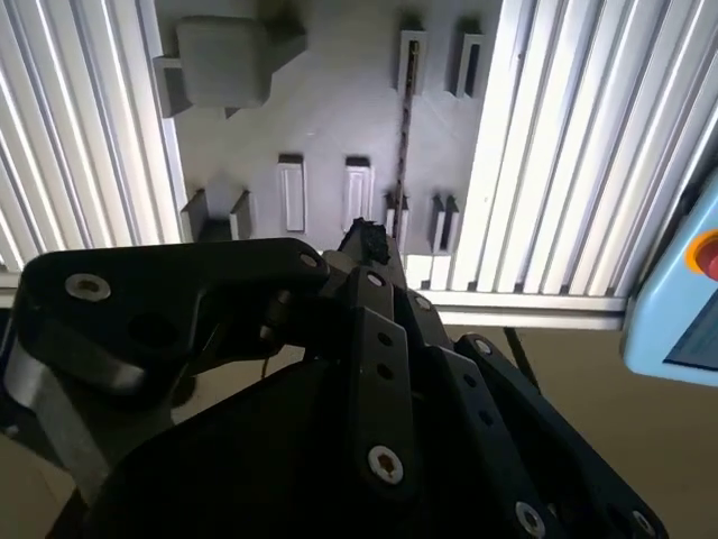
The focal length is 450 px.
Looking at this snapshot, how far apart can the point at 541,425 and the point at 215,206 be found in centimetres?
28.9

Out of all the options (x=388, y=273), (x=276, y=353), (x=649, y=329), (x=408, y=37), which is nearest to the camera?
(x=276, y=353)

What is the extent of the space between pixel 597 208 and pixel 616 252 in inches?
1.83

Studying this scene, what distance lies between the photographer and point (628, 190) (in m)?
0.328

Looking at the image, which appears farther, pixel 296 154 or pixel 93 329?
pixel 296 154

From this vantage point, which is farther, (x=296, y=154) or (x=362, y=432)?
(x=296, y=154)

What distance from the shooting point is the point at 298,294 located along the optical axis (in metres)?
0.105

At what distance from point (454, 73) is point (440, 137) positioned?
41mm

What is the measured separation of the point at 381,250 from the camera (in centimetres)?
14.7

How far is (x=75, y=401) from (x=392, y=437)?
0.047 m

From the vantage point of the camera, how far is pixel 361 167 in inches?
12.05

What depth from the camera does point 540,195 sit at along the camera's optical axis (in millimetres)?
334

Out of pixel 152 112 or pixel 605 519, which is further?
pixel 152 112

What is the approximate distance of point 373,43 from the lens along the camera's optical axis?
273 millimetres

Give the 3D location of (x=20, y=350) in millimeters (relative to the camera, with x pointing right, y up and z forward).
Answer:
(-51, -12, 66)

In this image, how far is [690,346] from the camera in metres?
0.365

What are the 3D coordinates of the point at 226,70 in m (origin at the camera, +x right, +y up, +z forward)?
(-0.047, 0.070, 0.156)

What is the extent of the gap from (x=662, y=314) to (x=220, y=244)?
37.1 centimetres

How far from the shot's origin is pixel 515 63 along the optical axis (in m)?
0.284

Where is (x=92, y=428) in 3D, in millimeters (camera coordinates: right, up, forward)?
(-37, -22, 61)

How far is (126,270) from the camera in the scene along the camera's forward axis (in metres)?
0.078

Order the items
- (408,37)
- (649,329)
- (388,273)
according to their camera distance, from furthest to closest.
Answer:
1. (649,329)
2. (408,37)
3. (388,273)

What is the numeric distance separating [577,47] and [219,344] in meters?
0.293
